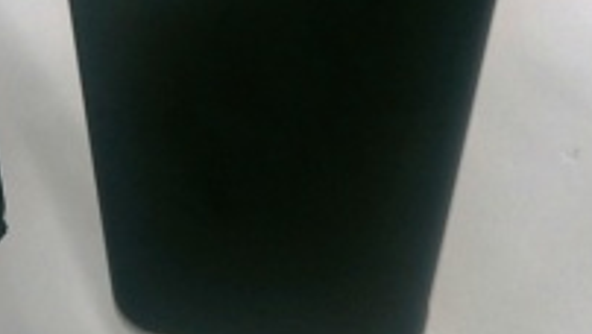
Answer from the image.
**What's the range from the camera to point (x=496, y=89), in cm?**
23.9 cm

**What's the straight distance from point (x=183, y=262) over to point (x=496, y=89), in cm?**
14.2 cm

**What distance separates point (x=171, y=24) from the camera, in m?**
0.116 m

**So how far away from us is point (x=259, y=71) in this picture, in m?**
0.119 m

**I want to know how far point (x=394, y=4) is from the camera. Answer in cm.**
10.8 cm

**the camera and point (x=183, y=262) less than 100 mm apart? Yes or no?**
no

